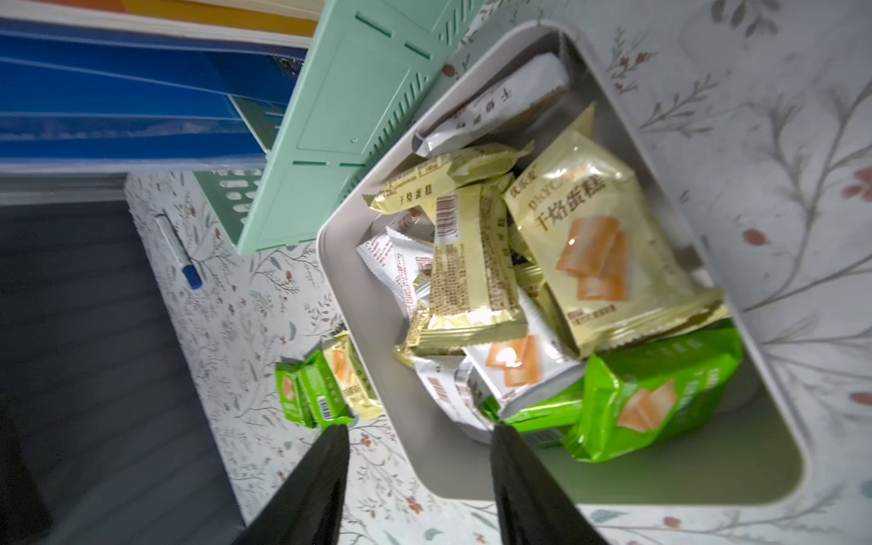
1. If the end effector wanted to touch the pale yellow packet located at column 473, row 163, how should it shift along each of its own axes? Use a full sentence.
In gripper coordinates, the offset from the fingertips to the pale yellow packet located at column 473, row 163 is 2.2cm to the right, 6.5cm up and 8.3cm forward.
